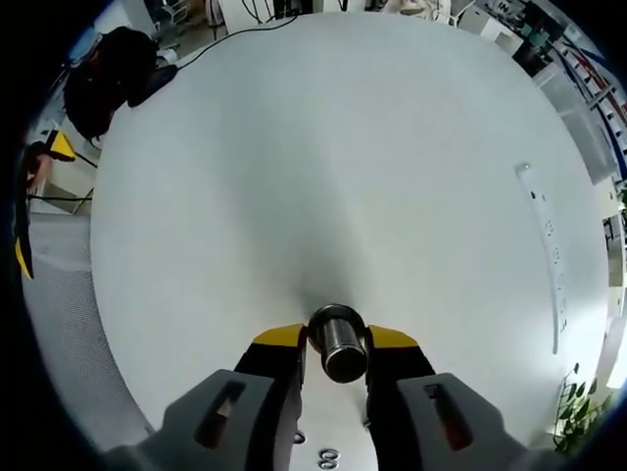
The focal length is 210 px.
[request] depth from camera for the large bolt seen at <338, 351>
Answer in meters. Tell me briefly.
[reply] That's 0.074m.
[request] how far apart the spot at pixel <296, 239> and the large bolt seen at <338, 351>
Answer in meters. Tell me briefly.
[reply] The distance is about 0.091m.
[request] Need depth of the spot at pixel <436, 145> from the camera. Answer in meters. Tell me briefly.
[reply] The camera is 0.168m from the spot at pixel <436, 145>.
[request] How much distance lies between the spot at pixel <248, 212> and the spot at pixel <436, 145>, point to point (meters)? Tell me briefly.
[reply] My estimate is 0.183m.
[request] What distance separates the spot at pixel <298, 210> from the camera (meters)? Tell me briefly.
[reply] Estimated at 0.154m.
